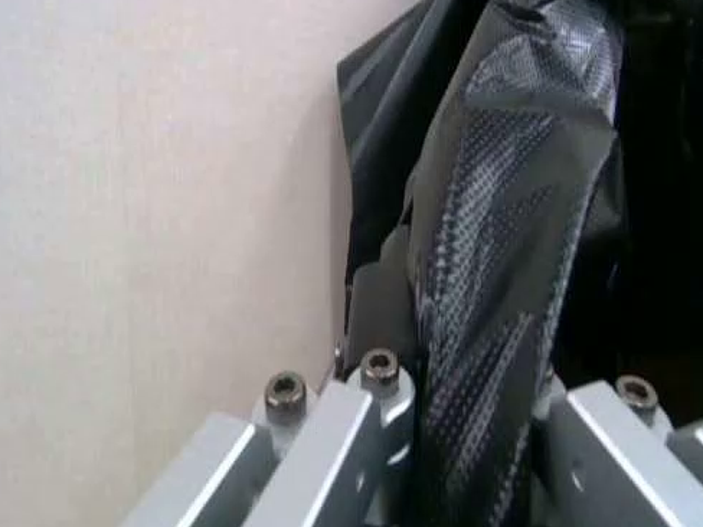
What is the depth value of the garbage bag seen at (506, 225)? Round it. 9cm
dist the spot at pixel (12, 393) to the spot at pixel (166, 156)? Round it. 17cm
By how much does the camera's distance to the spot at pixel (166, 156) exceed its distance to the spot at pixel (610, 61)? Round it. 22cm
